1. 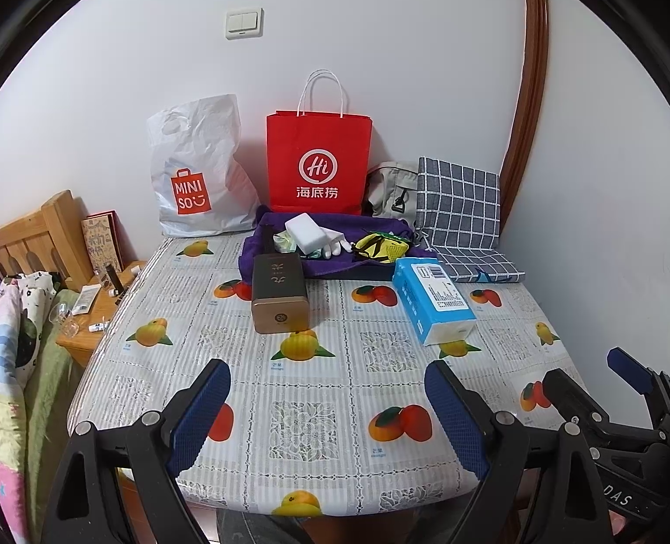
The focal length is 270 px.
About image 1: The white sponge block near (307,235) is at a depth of 50.4cm.
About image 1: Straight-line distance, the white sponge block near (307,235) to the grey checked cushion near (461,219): 39.0cm.
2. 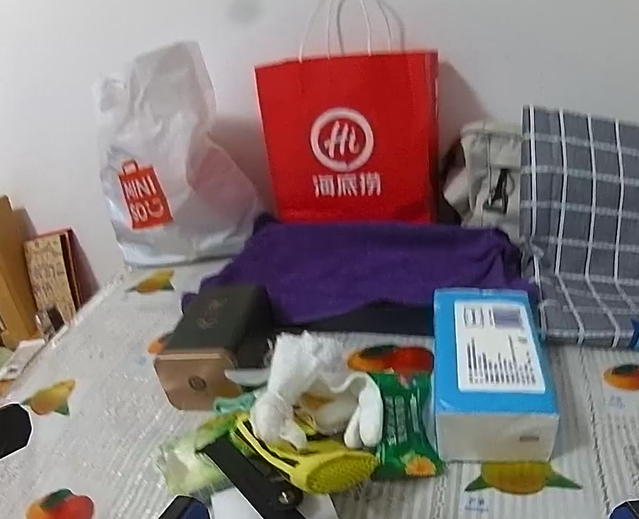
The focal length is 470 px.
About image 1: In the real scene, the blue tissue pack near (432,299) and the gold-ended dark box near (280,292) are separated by 23.0cm, point to point.
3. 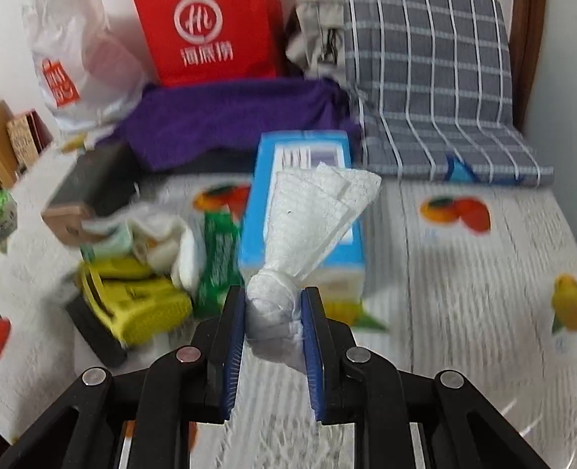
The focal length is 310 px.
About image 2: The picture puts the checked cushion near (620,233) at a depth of 48.6cm.
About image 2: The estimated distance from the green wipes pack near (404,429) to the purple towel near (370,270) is 27.2cm.
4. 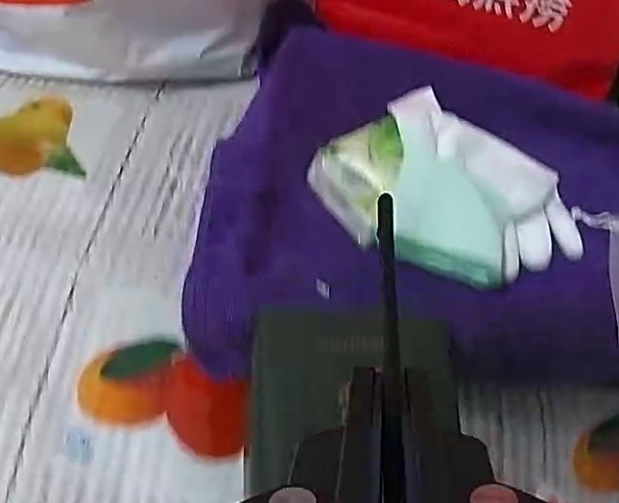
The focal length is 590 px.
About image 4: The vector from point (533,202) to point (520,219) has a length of 1.4cm.
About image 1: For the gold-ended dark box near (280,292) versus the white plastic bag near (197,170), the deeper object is the white plastic bag.
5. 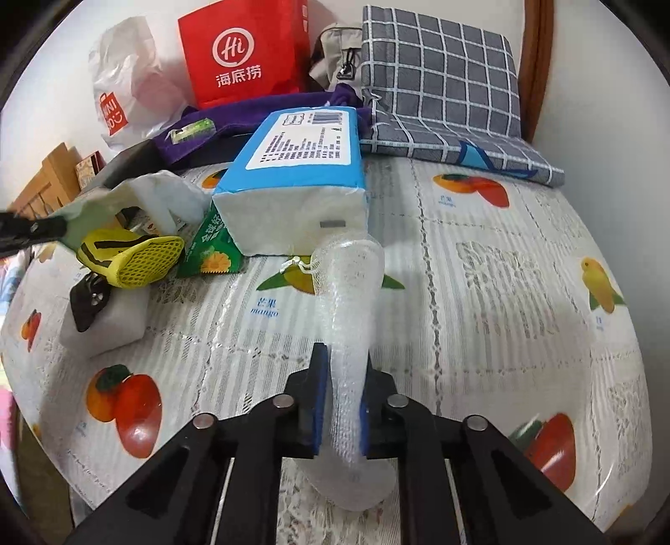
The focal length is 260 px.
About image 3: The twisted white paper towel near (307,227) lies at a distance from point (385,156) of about 24.4cm.
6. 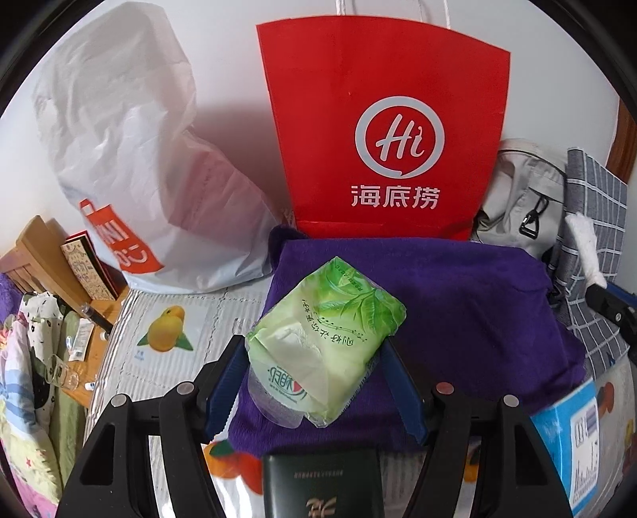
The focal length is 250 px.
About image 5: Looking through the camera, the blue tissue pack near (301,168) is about 13.4cm away.
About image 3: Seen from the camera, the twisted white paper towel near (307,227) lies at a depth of 11.7cm.
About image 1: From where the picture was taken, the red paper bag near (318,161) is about 57.0cm away.
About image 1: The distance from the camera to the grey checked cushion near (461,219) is 61.3cm.
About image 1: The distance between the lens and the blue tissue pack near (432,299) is 39.5cm.
